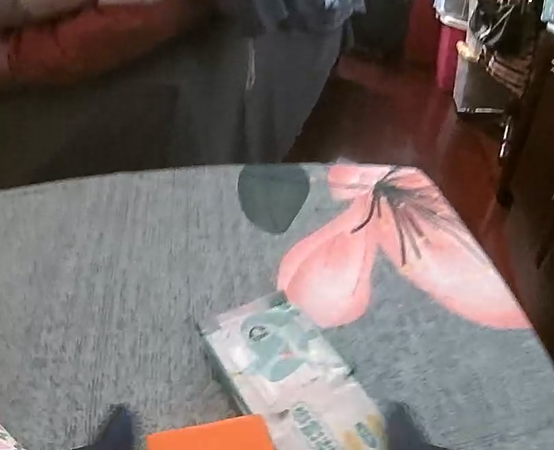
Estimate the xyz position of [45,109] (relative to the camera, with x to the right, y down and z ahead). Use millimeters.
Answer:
(-275, -152, 443)

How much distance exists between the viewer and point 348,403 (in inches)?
5.38

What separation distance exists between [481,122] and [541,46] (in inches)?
32.47

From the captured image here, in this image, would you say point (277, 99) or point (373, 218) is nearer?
point (373, 218)

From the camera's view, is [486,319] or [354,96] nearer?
[486,319]

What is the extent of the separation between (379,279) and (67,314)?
0.154 meters

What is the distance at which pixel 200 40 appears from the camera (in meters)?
0.460

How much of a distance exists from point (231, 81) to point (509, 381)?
0.441m

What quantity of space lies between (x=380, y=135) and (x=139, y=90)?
4.287 feet

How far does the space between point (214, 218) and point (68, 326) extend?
10.3cm

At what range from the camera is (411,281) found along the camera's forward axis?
0.209 meters

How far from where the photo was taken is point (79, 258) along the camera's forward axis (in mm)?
206

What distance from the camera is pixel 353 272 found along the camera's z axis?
0.211 meters

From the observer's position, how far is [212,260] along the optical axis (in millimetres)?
210

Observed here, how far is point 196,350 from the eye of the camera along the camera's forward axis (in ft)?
0.547

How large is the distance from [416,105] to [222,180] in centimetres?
188.3

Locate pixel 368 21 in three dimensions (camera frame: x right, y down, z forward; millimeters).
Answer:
(557, -1256, 2310)

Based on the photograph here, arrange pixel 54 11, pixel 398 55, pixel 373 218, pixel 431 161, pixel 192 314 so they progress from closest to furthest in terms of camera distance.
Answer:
pixel 192 314
pixel 373 218
pixel 54 11
pixel 431 161
pixel 398 55

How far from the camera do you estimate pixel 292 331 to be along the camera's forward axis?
162mm

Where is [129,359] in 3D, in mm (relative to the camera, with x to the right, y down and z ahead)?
(-62, 54, 160)

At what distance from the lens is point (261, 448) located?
0.331 ft

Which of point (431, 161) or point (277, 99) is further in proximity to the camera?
point (431, 161)

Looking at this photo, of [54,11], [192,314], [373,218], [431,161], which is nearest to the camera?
[192,314]
